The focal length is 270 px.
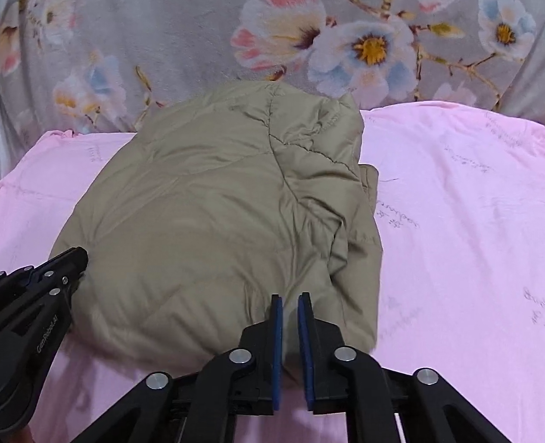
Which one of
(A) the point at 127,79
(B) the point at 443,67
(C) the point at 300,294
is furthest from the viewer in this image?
(A) the point at 127,79

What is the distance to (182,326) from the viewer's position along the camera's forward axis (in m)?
0.109

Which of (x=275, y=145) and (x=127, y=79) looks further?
(x=127, y=79)

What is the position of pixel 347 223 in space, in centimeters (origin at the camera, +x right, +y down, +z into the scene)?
(4.2, 0.1, 14.7)

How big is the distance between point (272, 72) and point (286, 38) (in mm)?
79

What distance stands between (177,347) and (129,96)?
0.604 m

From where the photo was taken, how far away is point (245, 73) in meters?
0.470

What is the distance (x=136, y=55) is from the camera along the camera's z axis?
1.412 feet

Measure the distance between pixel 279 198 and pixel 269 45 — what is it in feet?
1.353

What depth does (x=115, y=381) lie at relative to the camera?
0.140 meters

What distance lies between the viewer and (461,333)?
138 millimetres

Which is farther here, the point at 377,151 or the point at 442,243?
the point at 377,151

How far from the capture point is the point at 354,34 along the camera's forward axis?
1.266 feet

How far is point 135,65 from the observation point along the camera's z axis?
17.64 inches

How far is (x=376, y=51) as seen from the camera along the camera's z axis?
402mm

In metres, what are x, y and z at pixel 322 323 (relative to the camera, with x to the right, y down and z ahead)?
(0.018, 0.038, 0.093)

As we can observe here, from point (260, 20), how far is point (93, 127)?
0.504 meters

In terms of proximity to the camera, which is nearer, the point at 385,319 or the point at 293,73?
the point at 385,319

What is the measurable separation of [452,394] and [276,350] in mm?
57

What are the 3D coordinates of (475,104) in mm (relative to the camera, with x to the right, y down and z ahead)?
(439, -269, 419)

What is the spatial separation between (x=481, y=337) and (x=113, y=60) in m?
0.732

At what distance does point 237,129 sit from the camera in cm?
21.6

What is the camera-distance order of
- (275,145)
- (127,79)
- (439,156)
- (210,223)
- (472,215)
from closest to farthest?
(210,223), (275,145), (472,215), (439,156), (127,79)
